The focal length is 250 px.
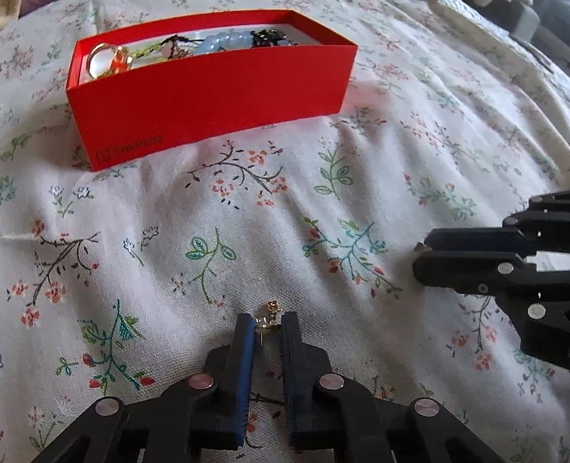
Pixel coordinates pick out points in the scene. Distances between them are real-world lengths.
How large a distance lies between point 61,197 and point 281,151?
12.9 centimetres

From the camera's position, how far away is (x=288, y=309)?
0.406 ft

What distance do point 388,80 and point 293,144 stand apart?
0.150 meters

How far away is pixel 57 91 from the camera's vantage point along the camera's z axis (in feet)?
0.608

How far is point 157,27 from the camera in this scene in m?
0.175

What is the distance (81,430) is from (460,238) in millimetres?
167

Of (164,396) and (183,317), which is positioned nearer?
(164,396)

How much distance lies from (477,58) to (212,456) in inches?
22.15

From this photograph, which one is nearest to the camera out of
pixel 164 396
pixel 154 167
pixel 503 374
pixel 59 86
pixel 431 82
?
pixel 164 396

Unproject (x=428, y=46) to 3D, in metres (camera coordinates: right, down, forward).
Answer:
(0.215, -0.274, 0.350)

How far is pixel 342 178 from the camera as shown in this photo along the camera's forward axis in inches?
6.79

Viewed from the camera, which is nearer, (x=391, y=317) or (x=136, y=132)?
(x=391, y=317)

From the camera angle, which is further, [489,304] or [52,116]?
[52,116]

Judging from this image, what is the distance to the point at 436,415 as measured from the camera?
0.061 m

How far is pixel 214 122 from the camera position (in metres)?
0.171

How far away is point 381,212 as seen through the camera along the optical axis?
0.163 meters

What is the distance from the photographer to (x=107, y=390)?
3.45 inches

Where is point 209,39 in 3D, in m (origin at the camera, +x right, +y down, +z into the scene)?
(-0.051, -0.133, 0.174)

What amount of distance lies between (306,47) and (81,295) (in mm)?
178

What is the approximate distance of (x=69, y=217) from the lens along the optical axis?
0.411ft

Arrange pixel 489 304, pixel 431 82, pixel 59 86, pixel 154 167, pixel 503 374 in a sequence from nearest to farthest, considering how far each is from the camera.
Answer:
pixel 503 374, pixel 489 304, pixel 154 167, pixel 59 86, pixel 431 82

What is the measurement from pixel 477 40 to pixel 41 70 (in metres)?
0.638

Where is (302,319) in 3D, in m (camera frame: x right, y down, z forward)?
(0.007, 0.036, 0.121)
